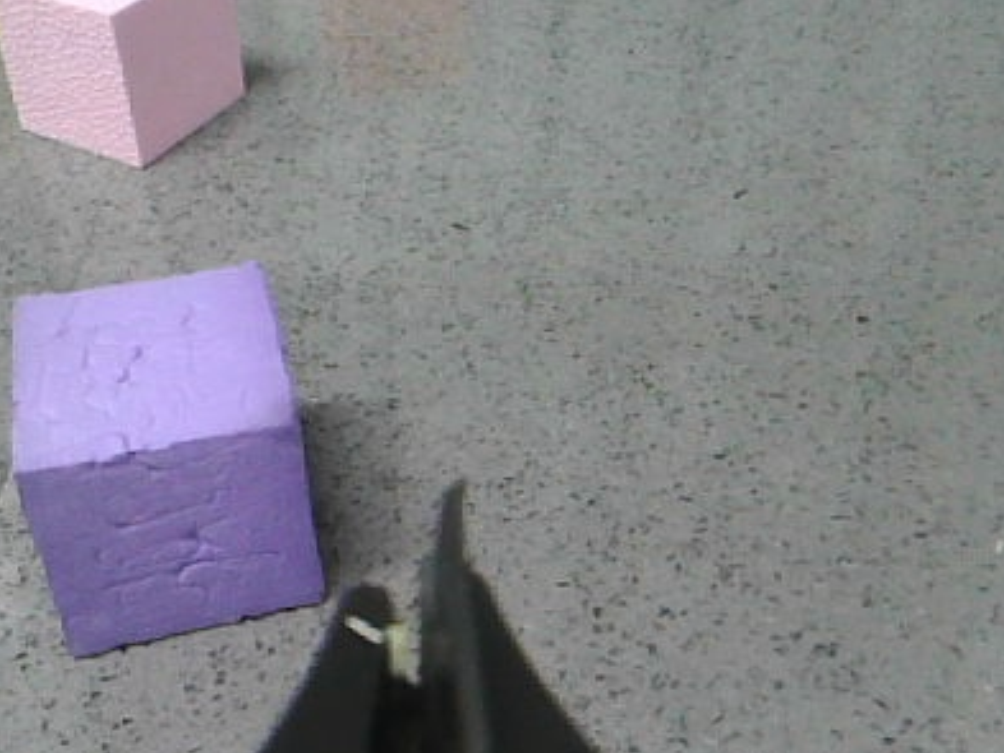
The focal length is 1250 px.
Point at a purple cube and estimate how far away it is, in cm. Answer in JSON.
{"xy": [159, 445], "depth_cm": 25.6}
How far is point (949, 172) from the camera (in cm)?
42.0
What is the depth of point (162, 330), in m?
0.285
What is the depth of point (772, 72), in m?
0.480
